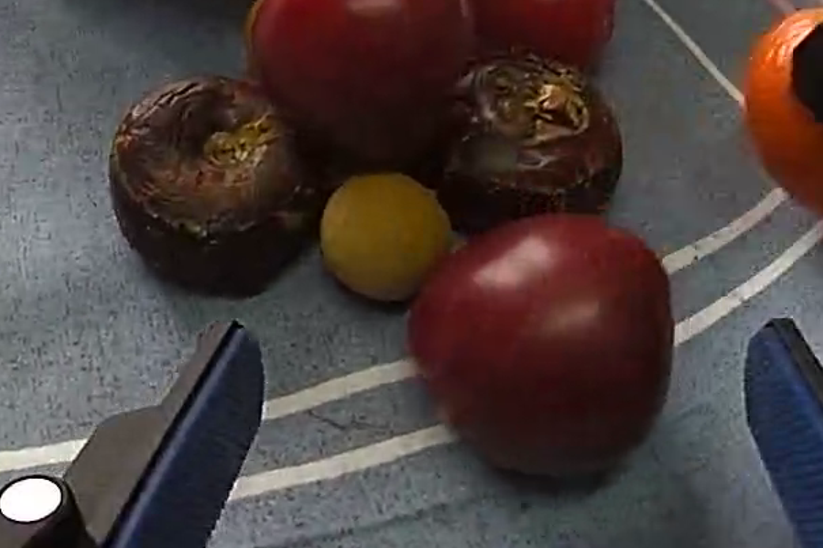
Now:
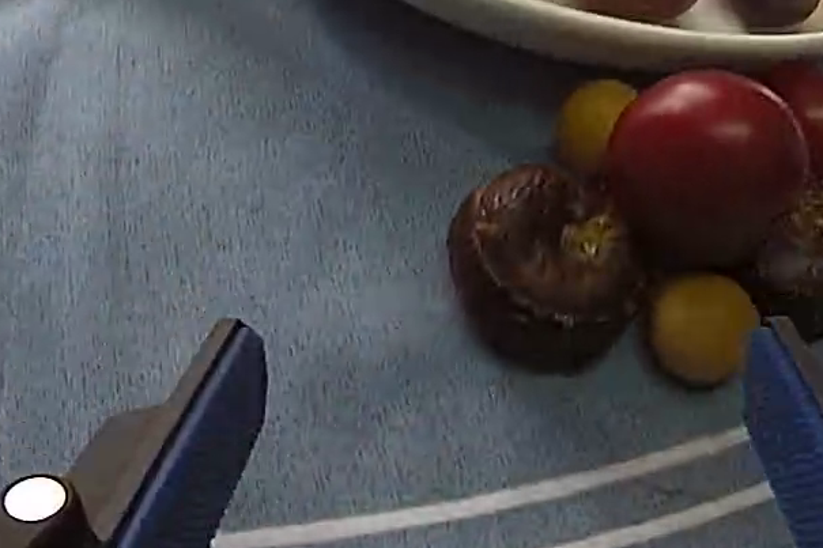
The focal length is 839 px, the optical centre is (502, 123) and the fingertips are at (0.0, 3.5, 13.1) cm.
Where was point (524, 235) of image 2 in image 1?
[159, 145]
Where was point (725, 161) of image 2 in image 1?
[364, 35]
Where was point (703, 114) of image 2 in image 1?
out of view
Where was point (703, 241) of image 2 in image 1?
[351, 130]
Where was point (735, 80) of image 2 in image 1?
out of view
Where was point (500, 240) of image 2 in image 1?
[133, 152]
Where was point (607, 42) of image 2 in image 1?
out of view
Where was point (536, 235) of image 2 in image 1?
[172, 144]
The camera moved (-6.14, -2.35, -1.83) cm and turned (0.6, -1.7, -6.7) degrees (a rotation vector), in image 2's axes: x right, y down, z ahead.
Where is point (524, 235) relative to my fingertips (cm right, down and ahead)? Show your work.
In image 1: (159, 145)
Lens distortion: large, but it has little effect on this depth
Without the rotation = (159, 145) rotated by (-0.6, 1.7, 6.7) degrees = (187, 115)
Shift in x = 187 − 524 = -337 px
Pixels from centre = 187 − 502 = -315 px
Depth = (focal length × move right − pixels from centre × move ahead) / shift = (839 × (-6.14) − (-315) × (-1.83)) / (-337) = (-5151.46 − 576.45) / (-337) = -5727.91 / (-337) = 17.0 cm
Right of the camera = (x − centre x) × depth / focal length = (524 − 502) × 17.0 / 839 = 0.4 cm
Down from the camera = (y − centre y) × depth / focal length = (235 − 123) × 17.0 / 839 = 2.3 cm
From the fingertips = (right, down, depth) − fingertips = (0.4, 2.3, 17.0) − (0.0, 3.5, 13.1) = (0.4, -1.2, 3.9) cm
Between the fingers? no
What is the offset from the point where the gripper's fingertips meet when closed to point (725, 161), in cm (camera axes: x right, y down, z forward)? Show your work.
In image 1: (364, 35)
Lens distortion: small
Without the rotation = (364, 35) rotated by (-0.6, 1.7, 6.7) degrees = (400, 30)
Shift in x = 400 − 725 = -325 px
Pixels from centre = 400 − 502 = -102 px
Depth = (focal length × move right − pixels from centre × move ahead) / shift = (839 × (-6.14) − (-102) × (-1.83)) / (-325) = (-5151.46 − 186.66) / (-325) = -5338.12 / (-325) = 16.4 cm
Right of the camera ≈ 4.5 cm
Down from the camera ≈ 0.8 cm
From the fingertips = (right, down, depth) − fingertips = (4.5, 0.8, 16.4) − (0.0, 3.5, 13.1) = (4.5, -2.7, 3.3) cm
Between the fingers? no
